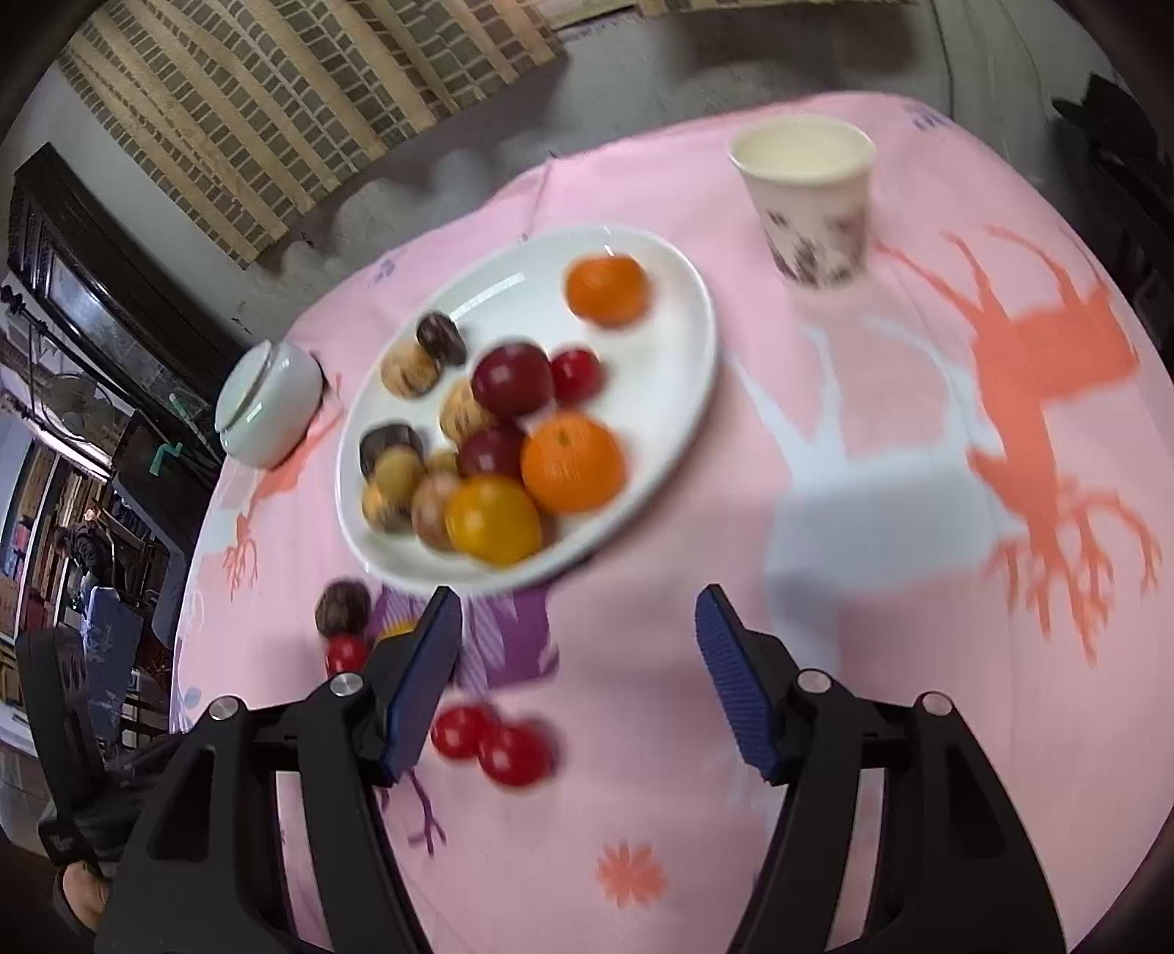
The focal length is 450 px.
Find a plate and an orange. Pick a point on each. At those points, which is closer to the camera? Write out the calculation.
Plate: at (658, 362), depth: about 22.9 cm
Orange: at (572, 461), depth: about 18.3 cm
Compare the depths: 18.3 < 22.9
Closer to the camera: orange
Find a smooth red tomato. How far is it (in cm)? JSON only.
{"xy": [458, 730], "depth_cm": 17.1}
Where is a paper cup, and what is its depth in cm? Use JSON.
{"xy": [780, 166], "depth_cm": 18.0}
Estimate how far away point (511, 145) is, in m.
0.712
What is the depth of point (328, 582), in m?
0.279
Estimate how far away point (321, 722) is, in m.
0.061
